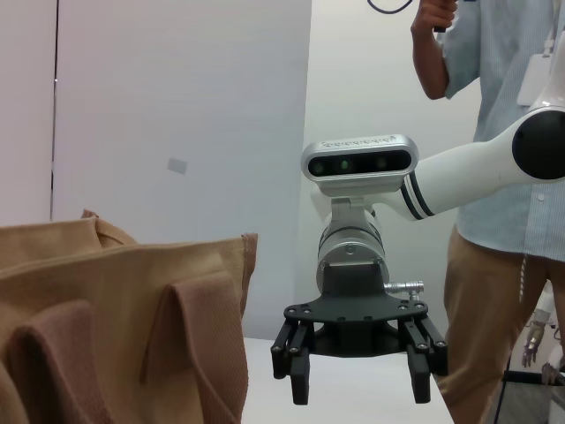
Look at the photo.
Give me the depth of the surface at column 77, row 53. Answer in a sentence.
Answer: Along the camera's viewing axis, the surface at column 77, row 53 is 88.7 cm out.
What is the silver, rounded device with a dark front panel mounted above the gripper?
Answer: A camera
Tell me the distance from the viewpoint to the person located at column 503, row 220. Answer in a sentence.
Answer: The person located at column 503, row 220 has a depth from the camera of 94.6 cm.
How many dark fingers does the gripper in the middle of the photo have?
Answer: The gripper has two fingers.
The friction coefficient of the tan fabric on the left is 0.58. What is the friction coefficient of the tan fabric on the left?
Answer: The friction coefficient of the tan fabric is 0.58.
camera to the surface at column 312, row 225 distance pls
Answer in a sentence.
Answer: The range from the camera to the surface at column 312, row 225 is 187.6 cm.
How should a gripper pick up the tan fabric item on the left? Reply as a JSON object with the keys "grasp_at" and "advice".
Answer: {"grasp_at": "the strap-like loop on its side", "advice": "Close the gripper firmly on the loop and lift slowly, since the soft fabric may sag or swing."}
